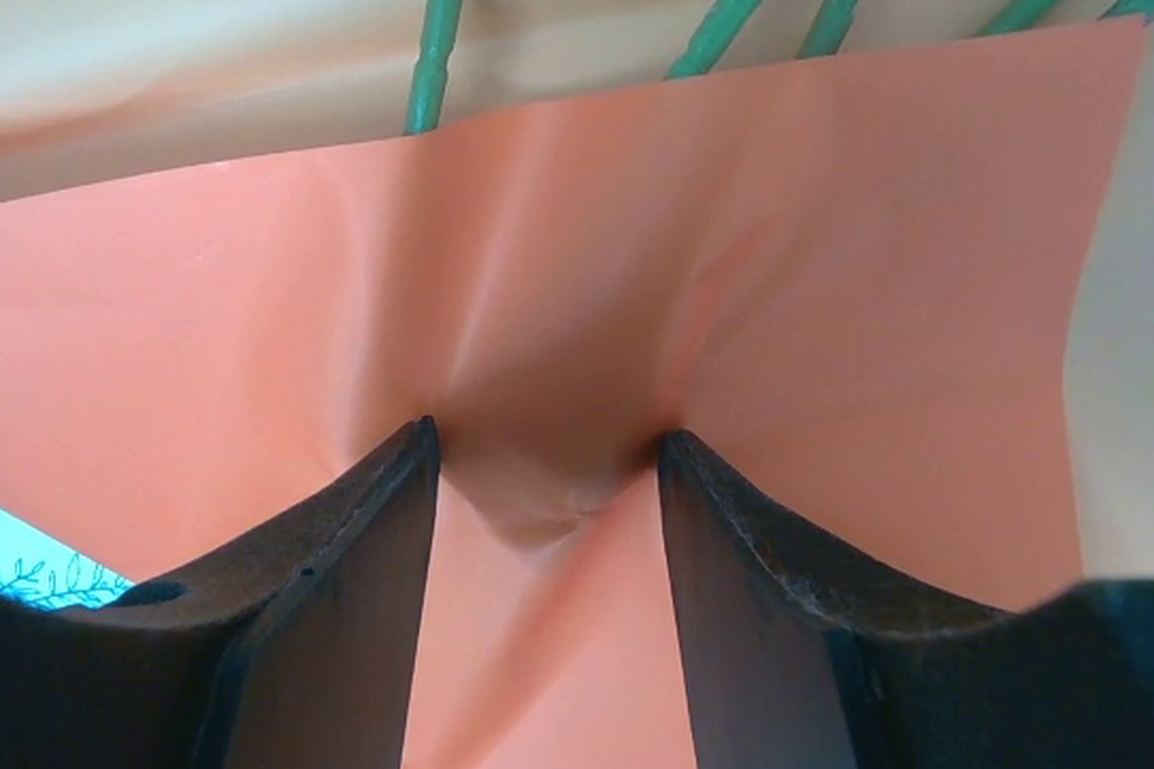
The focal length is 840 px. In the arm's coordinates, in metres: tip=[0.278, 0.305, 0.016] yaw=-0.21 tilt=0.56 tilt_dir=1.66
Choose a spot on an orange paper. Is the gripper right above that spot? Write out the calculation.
Orange paper: at (810, 265)
Going straight down, the gripper lands at: (545, 445)
Error right in the image ≈ 0.042 m
Error up in the image ≈ 0.035 m
Image right, in the arm's axes = (cos(yaw), sin(yaw)) = (cos(-0.21), sin(-0.21)) = (0.978, -0.208)
Image up, in the arm's axes = (-sin(yaw), cos(yaw)) = (0.208, 0.978)
Move = error right × image right + error up × image up = 0.042 × (0.978, -0.208) + 0.035 × (0.208, 0.978) = (0.048, 0.025) m
Goal = tip + move = (0.278, 0.305) + (0.048, 0.025) = (0.326, 0.330) m
Length of the move = √(0.048² + 0.025²) = 0.054 m
Lined up (within 0.02 m)? 0.054 ≥ 0.02, so no
